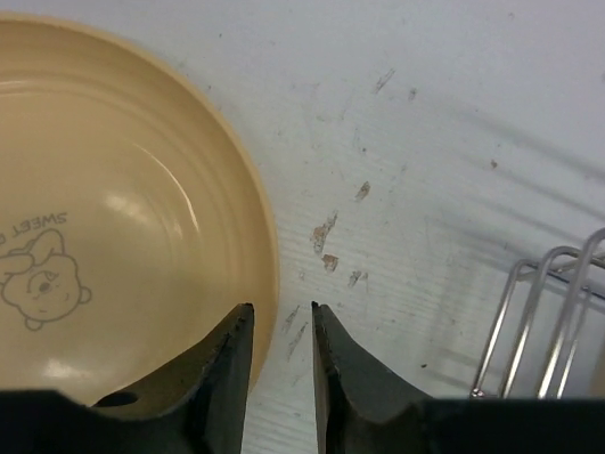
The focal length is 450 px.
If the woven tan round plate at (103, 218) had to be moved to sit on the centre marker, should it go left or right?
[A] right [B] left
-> [A]
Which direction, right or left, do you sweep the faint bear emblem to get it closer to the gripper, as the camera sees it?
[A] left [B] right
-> [B]
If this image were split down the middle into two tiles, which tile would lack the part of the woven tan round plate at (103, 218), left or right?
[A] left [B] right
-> [B]
